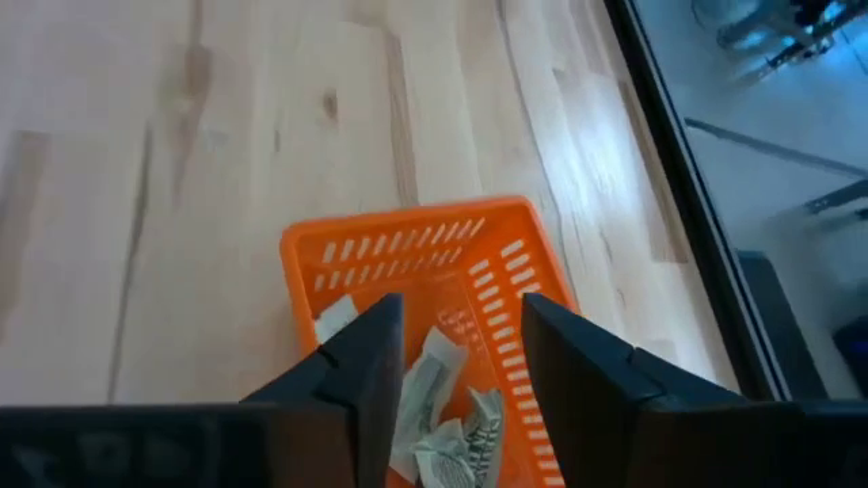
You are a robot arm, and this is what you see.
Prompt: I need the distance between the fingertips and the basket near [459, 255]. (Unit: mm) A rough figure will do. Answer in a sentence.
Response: It's 109 mm.

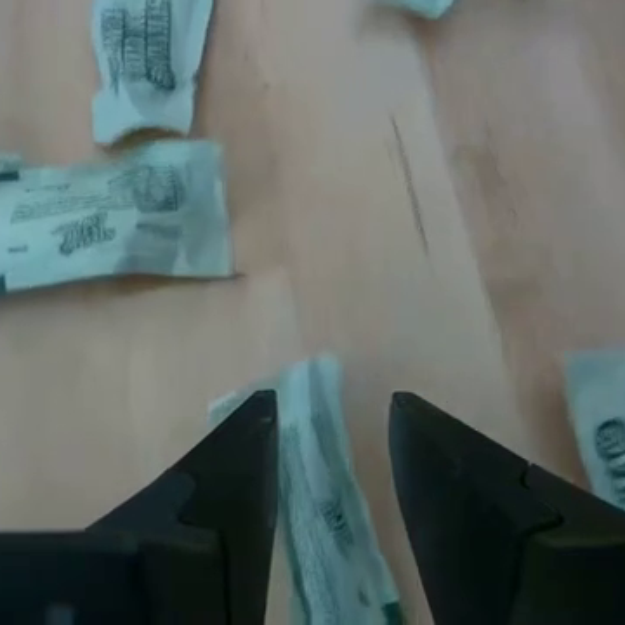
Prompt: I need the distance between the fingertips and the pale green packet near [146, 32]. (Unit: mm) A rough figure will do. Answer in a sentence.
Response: It's 111 mm.

